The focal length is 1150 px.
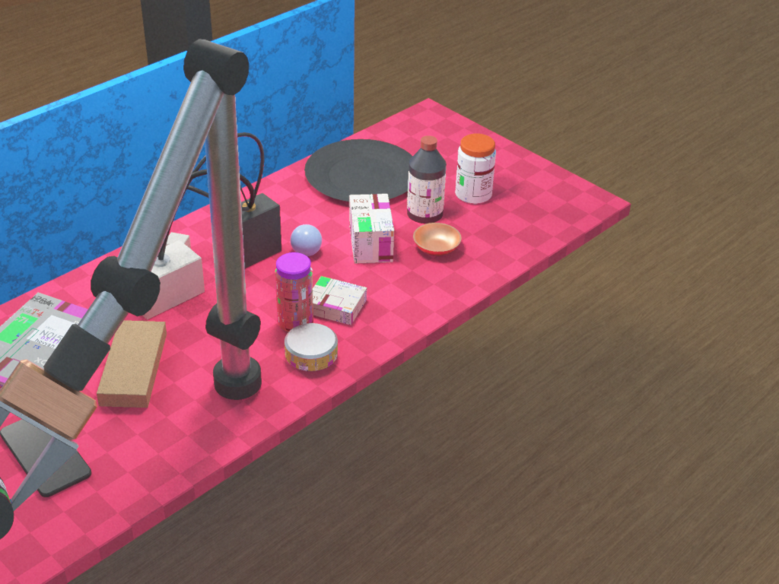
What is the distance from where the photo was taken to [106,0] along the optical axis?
193.00 inches

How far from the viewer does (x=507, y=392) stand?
3.11m

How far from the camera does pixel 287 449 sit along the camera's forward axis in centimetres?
293.2

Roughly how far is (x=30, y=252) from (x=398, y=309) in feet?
2.57

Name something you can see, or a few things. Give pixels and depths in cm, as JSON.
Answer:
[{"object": "bowl", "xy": [437, 239], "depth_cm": 211.0}]

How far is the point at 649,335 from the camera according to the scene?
3311 millimetres

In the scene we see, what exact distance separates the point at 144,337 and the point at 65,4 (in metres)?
3.42

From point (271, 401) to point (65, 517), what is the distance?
35.5 centimetres

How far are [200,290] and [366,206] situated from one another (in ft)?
1.10

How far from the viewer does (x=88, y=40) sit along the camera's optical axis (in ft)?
15.14

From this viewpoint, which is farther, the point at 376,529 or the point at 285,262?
the point at 376,529

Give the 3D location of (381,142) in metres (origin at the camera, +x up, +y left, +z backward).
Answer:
(0.303, 0.016, -2.339)

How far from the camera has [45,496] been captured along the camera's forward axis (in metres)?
1.62

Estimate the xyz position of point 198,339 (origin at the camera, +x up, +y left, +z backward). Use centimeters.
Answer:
(-7.8, 31.2, -188.6)

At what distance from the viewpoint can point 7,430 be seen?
1.71 metres

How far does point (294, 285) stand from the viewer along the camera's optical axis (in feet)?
6.01

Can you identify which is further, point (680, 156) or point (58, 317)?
point (680, 156)

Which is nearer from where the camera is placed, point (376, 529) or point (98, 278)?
point (98, 278)
